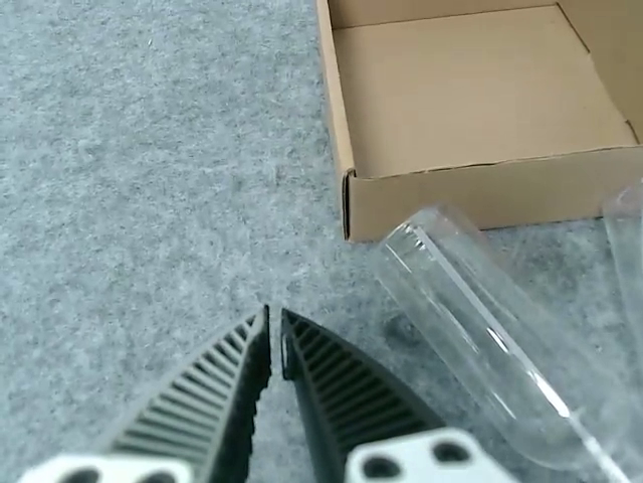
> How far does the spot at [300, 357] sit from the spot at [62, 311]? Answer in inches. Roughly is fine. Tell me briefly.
The spot at [62, 311] and the spot at [300, 357] sit about 6 in from each other.
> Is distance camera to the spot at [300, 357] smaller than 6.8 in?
yes
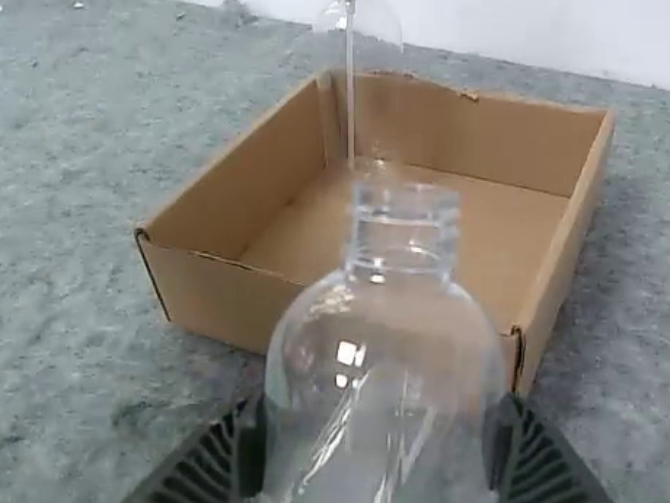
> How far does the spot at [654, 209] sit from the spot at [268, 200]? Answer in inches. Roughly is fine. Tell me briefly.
The spot at [268, 200] and the spot at [654, 209] sit about 8 in from each other.
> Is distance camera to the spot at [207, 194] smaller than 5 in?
no
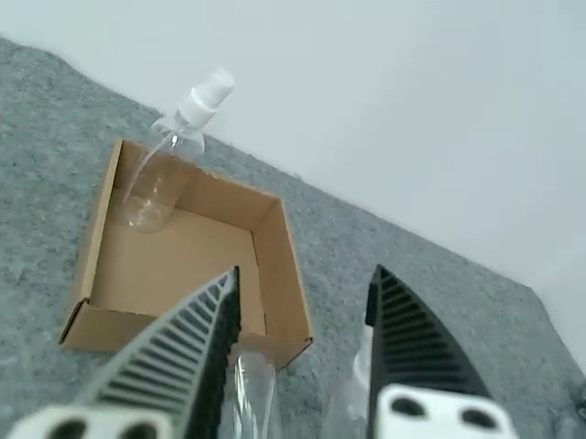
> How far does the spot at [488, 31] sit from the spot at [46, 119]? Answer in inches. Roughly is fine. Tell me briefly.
The spot at [46, 119] and the spot at [488, 31] sit about 21 in from each other.
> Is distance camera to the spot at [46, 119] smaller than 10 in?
no
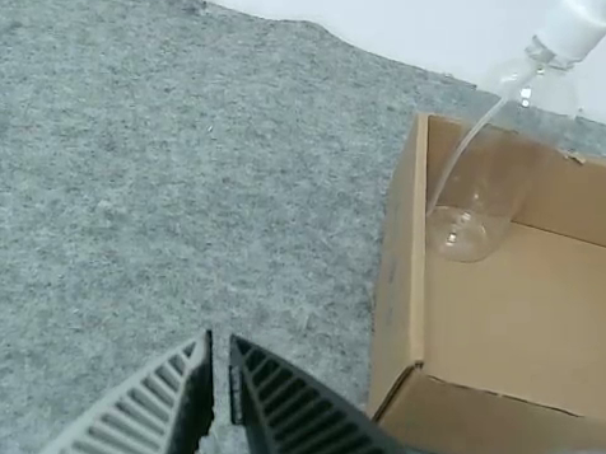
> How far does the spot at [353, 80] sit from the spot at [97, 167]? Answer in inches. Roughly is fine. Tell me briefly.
The spot at [97, 167] and the spot at [353, 80] sit about 8 in from each other.
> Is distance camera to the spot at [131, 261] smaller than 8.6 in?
no
